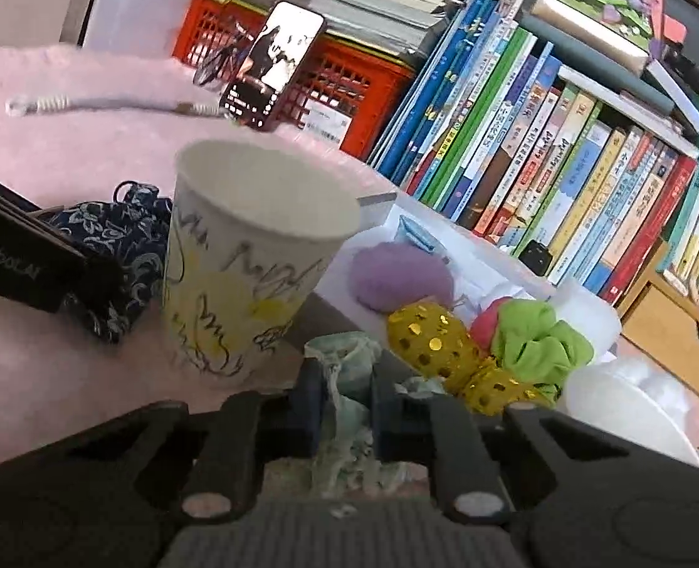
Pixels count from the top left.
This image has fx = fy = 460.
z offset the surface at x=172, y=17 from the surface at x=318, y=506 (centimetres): 54
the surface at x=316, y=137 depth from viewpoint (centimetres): 57
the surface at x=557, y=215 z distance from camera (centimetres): 55
